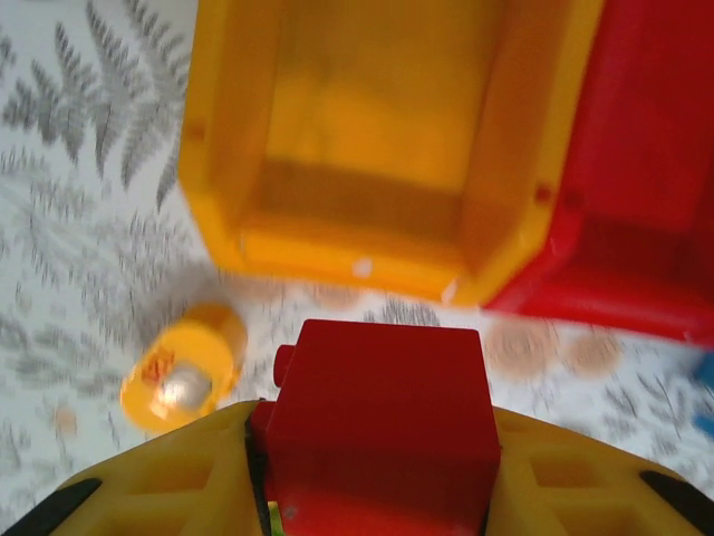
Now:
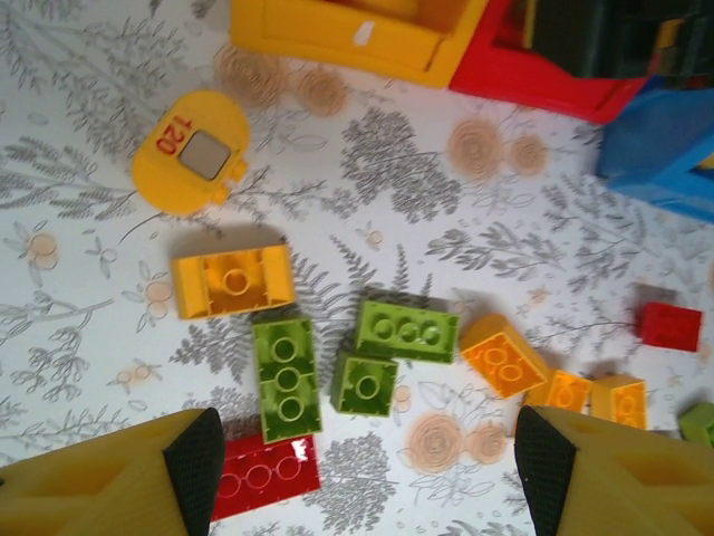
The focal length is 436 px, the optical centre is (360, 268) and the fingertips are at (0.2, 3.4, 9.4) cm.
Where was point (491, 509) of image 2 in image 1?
out of view
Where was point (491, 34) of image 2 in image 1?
[547, 274]
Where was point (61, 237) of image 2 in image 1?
[80, 413]
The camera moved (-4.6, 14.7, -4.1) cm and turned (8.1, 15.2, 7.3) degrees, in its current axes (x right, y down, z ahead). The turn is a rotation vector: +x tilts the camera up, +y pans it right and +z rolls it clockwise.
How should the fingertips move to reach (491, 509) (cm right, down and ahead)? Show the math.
Match in image 1: out of view, so can't triangulate
Estimated depth ≈ 29.9 cm
Right of the camera ≈ 9.1 cm
Down from the camera ≈ 16.7 cm
Offset = (right, down, depth) - fingertips = (9.1, 16.7, 29.9) - (0.2, 3.4, 9.4) = (8.9, 13.3, 20.5) cm
If I closed now, would that point be between the fingertips? no
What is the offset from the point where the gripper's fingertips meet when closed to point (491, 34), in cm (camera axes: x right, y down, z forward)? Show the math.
Match in image 1: (547, 274)
Lens distortion: small
With the camera's turn undone = (547, 274) rotated by (-8.1, -15.2, -7.3) degrees = (426, 318)
Shift in y = 318 - 34 = 284 px
Pixels from centre = 318 - 268 = 50 px
Depth = (focal length × move down - pixels from centre × move ahead) / shift = (436 × 14.7 - 50 × (-4.1)) / 284 = (6409.2 - (-205)) / 284 = 6614.2 / 284 = 23.3 cm
Right of the camera ≈ 7.1 cm
Down from the camera ≈ -12.7 cm
Offset = (right, down, depth) - fingertips = (7.1, -12.7, 23.3) - (0.2, 3.4, 9.4) = (6.9, -16.1, 13.9) cm
If I closed now, would that point be between the fingertips? no
